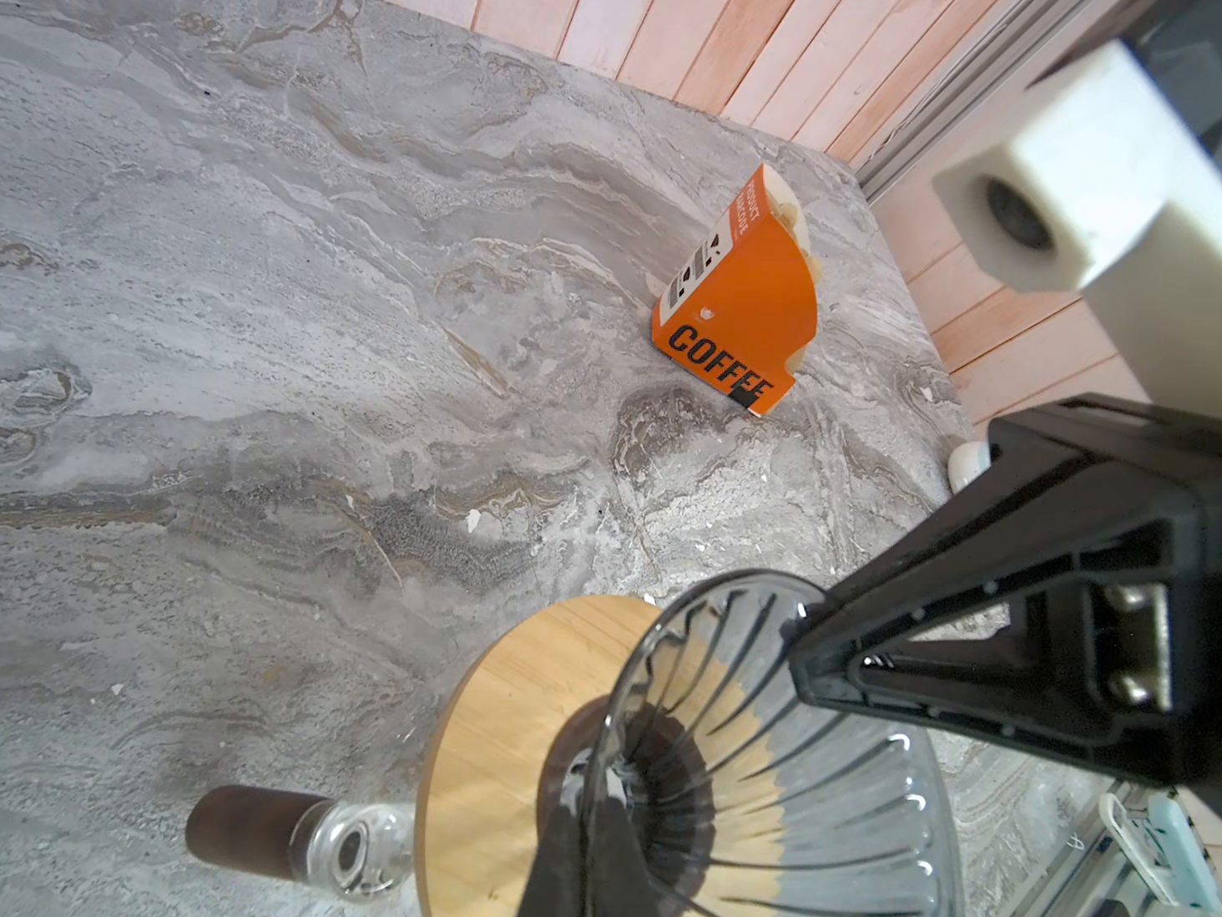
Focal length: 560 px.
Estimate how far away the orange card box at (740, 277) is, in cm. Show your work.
Actual size: about 9.7 cm
Opposite edges: (699, 246), (815, 333)
Apparent size = sqrt((815 - 699)^2 + (333 - 246)^2) = 145 px
Depth = focal length * actual size / apparent size = 560 * 9.7 / 145 = 37.5 cm
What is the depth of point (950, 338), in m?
0.71
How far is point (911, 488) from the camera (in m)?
0.54
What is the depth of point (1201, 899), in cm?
48.9
